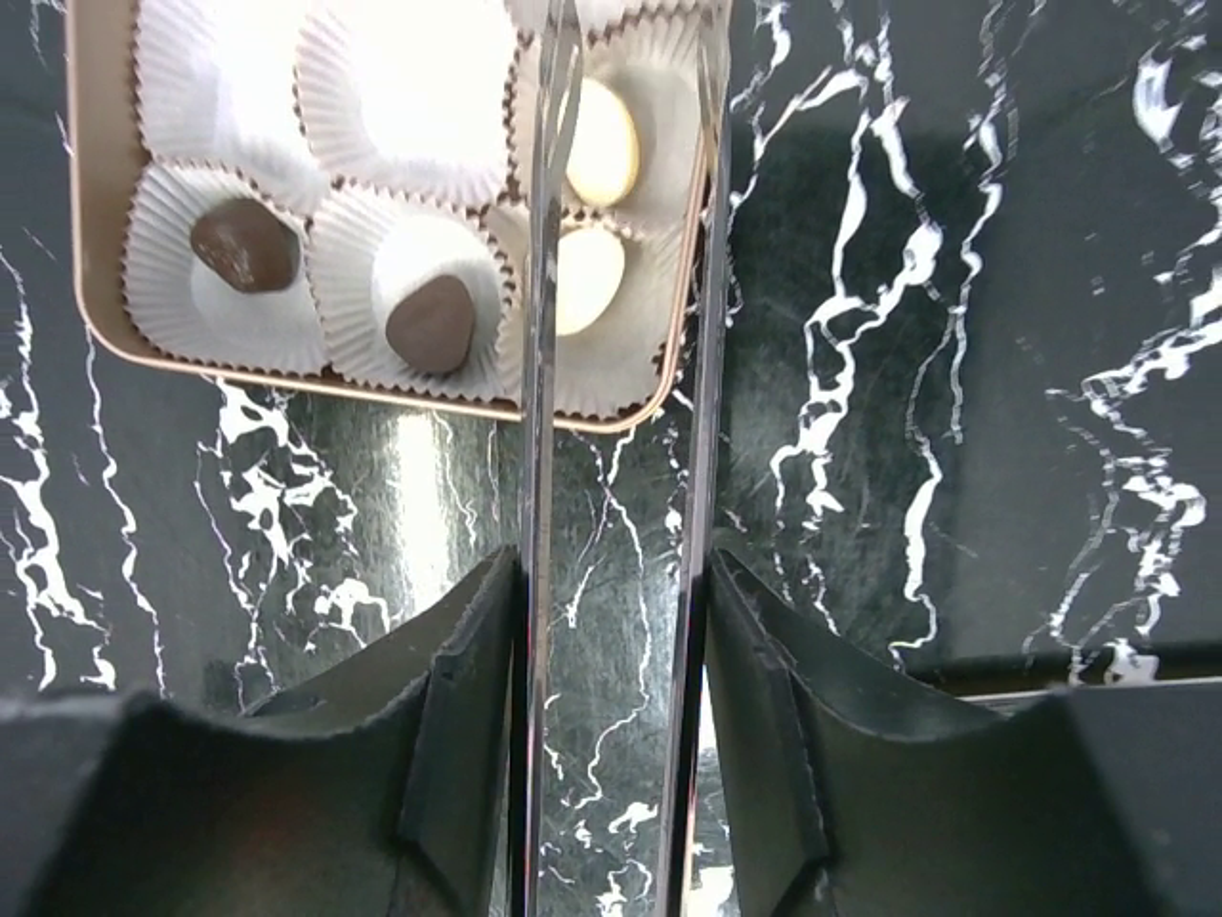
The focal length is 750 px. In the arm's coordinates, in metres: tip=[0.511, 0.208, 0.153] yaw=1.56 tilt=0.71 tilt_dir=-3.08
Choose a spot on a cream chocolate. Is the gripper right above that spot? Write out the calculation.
Cream chocolate: at (604, 144)
Spot straight below the gripper: (639, 458)
Offset right in the image ≈ -0.009 m
Offset up in the image ≈ 0.107 m
Image right, in the arm's axes = (cos(yaw), sin(yaw)) = (cos(1.56), sin(1.56)) = (0.011, 1.000)
Image up, in the arm's axes = (-sin(yaw), cos(yaw)) = (-1.000, 0.011)
Move = offset right × image right + offset up × image up = -0.009 × (0.011, 1.000) + 0.107 × (-1.000, 0.011) = (-0.107, -0.008) m
Goal = tip + move = (0.511, 0.208) + (-0.107, -0.008) = (0.404, 0.200) m
Distance to move = √((-0.107)² + (-0.008)²) = 0.107 m
Lined up (within 0.02 m)? 0.107 ≥ 0.02, so no
